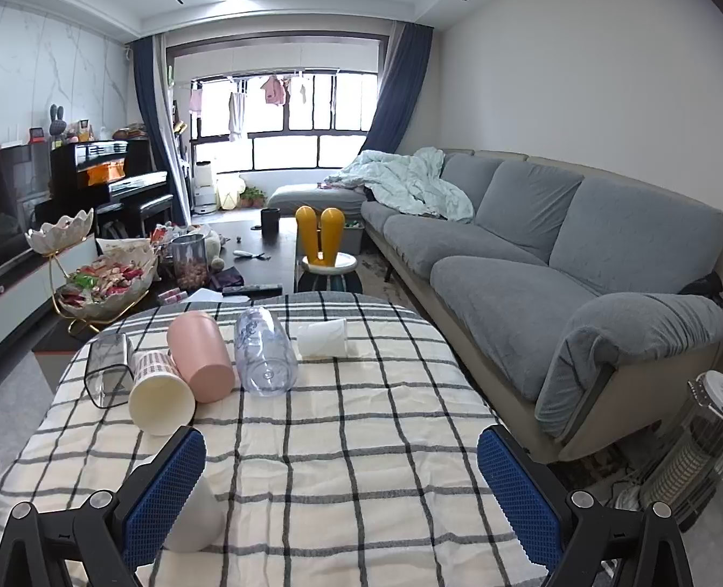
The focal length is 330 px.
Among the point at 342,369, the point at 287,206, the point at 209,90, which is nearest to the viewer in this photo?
the point at 342,369

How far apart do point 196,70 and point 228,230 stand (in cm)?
339.5

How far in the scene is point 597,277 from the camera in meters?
1.009

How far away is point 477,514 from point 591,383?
1.325 ft

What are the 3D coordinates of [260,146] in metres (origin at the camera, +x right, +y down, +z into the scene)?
(-1.374, -2.108, 4.215)

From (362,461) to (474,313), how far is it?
0.701m

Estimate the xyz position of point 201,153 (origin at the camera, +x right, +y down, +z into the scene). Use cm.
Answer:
(-223.0, -207.5, 406.5)

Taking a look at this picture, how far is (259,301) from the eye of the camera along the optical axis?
57.4 centimetres

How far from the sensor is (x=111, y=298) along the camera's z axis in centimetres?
56.0

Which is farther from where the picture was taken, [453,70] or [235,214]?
[235,214]

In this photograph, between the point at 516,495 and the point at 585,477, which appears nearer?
the point at 516,495

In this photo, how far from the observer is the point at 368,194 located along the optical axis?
2367mm

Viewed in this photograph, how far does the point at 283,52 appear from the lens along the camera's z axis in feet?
10.698

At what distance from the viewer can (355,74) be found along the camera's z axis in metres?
3.855

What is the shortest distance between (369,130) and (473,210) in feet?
5.797

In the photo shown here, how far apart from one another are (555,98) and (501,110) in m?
0.630

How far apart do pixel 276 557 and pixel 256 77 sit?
15.299ft

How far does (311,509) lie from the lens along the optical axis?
0.231 m

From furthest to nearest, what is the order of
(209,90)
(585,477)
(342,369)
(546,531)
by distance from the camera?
1. (209,90)
2. (585,477)
3. (342,369)
4. (546,531)

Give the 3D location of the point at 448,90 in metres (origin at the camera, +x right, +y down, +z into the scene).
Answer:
(0.895, -2.073, 2.831)

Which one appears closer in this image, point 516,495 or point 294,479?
point 516,495

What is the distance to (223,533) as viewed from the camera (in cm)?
19.6

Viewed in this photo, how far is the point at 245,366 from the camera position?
0.337 m
